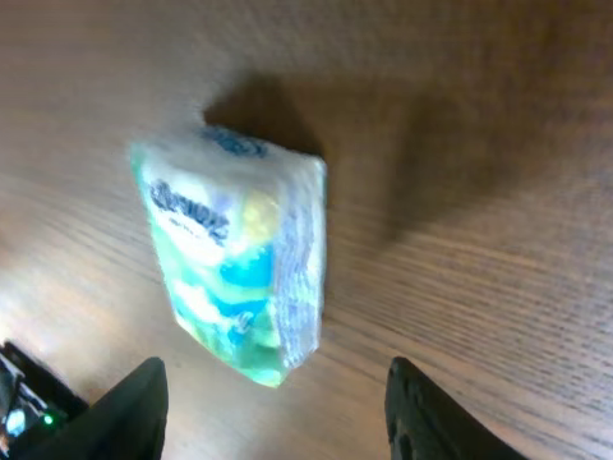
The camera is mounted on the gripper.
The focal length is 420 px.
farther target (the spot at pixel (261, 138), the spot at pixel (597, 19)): the spot at pixel (261, 138)
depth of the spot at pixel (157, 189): 9.5 centimetres
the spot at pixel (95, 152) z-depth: 17.3 centimetres
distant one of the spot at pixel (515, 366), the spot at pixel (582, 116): the spot at pixel (515, 366)
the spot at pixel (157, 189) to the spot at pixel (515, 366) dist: 10.1 centimetres
